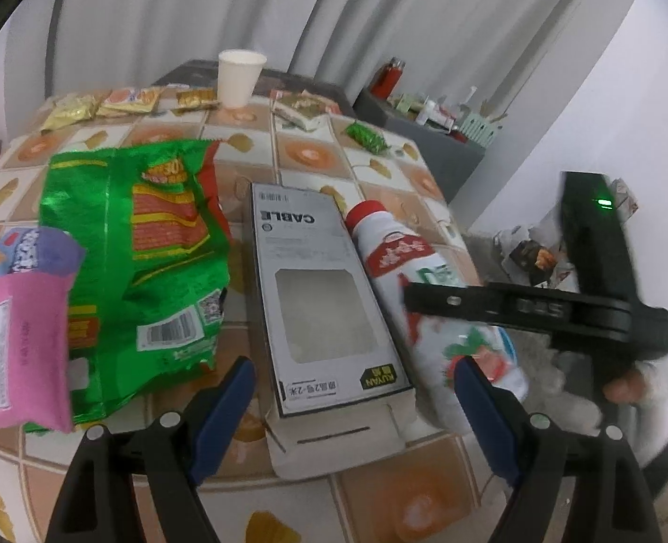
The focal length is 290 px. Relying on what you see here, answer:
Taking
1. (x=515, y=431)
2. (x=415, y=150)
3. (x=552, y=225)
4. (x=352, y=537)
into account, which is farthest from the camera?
(x=552, y=225)

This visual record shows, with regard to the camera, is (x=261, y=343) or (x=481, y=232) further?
(x=481, y=232)

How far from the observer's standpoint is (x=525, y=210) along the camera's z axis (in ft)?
4.399

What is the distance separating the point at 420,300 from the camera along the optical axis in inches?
6.42

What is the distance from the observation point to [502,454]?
0.198ft

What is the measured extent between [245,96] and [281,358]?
37.0 cm

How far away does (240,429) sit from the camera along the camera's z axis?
0.137 metres

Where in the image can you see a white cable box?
(323, 308)

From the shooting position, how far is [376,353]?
0.160 m

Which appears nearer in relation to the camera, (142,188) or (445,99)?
(142,188)

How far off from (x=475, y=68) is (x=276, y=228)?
1.438 meters

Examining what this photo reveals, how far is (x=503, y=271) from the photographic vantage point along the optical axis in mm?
1305

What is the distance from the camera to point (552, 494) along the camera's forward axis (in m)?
0.037

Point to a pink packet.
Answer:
(15, 346)

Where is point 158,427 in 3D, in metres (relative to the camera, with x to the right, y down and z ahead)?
(-0.051, 0.043, 0.063)

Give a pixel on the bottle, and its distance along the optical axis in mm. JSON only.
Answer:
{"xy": [398, 256], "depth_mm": 193}

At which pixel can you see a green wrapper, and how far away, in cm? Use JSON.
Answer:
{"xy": [367, 136], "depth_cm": 40.1}

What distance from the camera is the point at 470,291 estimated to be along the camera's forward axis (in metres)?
0.141

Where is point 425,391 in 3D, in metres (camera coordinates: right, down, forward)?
(0.054, 0.070, 0.156)

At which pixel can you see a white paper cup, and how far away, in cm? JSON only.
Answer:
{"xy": [237, 78], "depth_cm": 30.9}

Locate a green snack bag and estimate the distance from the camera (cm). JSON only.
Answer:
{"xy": [157, 261], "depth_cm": 17.4}

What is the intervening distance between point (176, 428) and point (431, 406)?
0.141 metres

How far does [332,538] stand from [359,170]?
0.367 m
